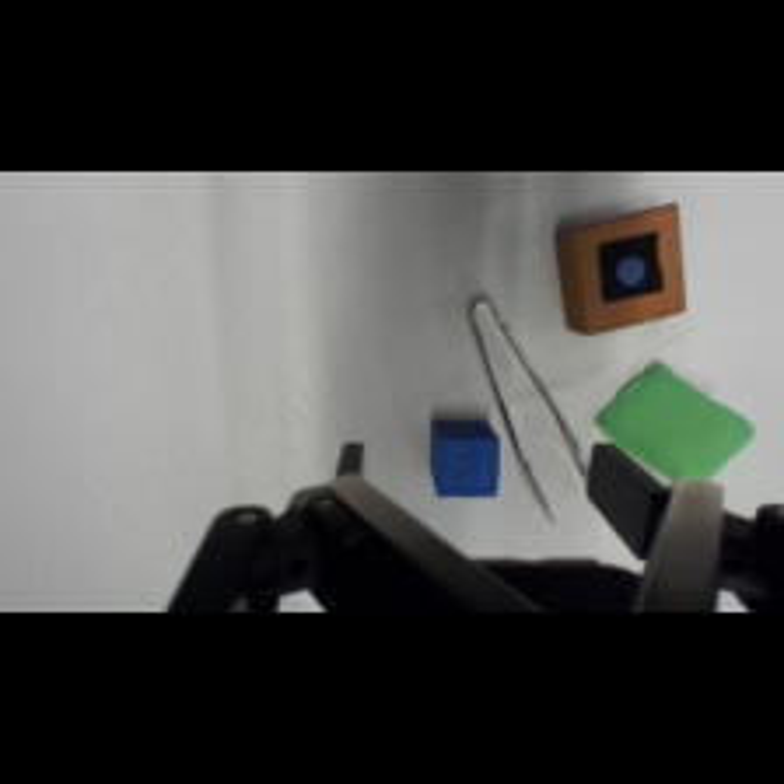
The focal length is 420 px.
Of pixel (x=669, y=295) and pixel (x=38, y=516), pixel (x=669, y=295) is higher.
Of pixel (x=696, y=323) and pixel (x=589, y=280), pixel (x=696, y=323) is lower.
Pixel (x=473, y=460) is 5 cm above the table.
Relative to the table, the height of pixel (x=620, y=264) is 4 cm.
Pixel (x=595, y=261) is 4 cm above the table.
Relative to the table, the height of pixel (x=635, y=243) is 4 cm.
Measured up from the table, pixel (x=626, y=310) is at 4 cm.
